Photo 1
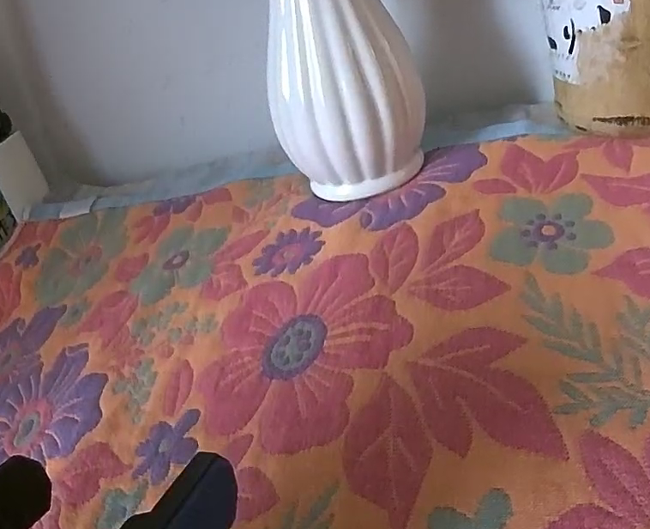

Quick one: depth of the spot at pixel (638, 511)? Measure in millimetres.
118mm
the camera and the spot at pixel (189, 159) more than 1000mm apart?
no
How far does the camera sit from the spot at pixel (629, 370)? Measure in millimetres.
156mm
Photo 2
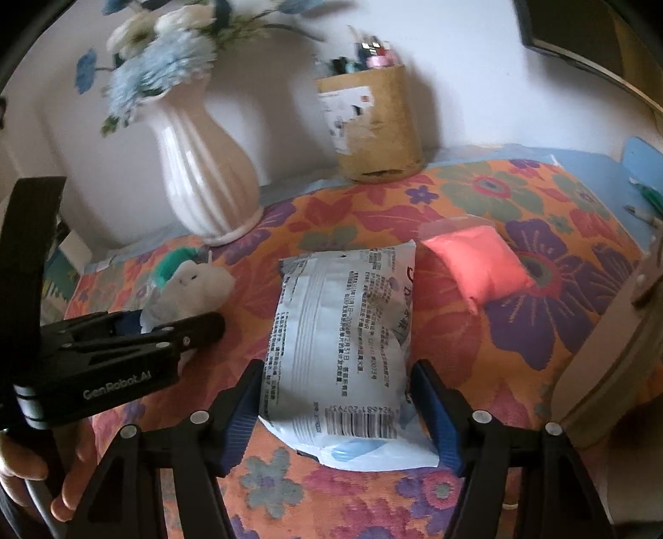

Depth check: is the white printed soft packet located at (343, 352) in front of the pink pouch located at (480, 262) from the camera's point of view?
yes
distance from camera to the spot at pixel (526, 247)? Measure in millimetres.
151mm
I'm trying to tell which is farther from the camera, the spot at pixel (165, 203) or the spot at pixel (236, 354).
the spot at pixel (165, 203)
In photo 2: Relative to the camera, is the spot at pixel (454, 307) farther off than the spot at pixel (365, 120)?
no
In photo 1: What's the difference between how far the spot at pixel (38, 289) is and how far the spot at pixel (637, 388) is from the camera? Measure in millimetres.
229mm
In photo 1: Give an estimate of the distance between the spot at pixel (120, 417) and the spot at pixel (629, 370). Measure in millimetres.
218mm
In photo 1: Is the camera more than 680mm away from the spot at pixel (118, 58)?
no
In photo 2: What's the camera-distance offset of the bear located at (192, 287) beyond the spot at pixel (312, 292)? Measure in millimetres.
43mm
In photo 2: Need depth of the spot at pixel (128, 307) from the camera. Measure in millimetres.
235mm
